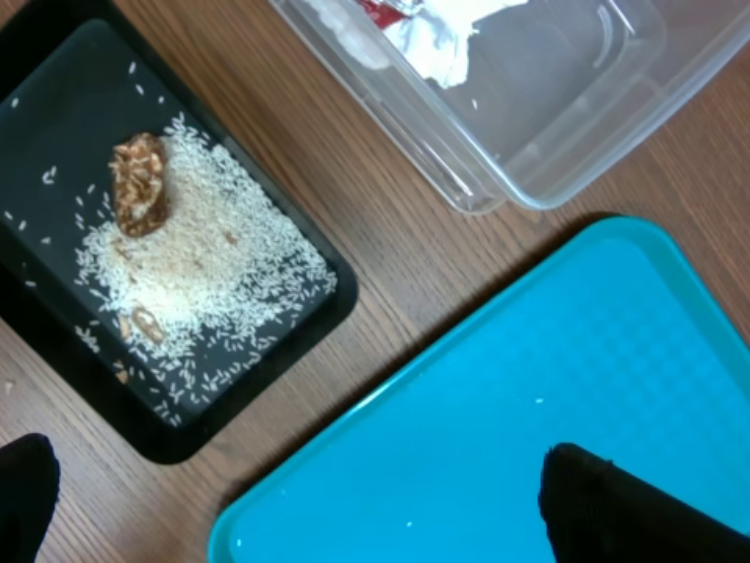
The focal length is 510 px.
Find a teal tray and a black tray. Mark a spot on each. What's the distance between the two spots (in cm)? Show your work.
Teal tray: pixel (600, 360), depth ≈ 38.0 cm
Black tray: pixel (41, 102), depth ≈ 34.0 cm
Difference across the image ≈ 43.9 cm
Depth difference = 38.0 - 34.0 = 4.0 cm
Total distance = √(difference across the image² + depth difference²) = √(43.9² + 4.0²) = 44.1 cm
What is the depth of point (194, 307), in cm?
35.8
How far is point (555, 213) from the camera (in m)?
0.37
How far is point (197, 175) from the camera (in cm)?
34.7
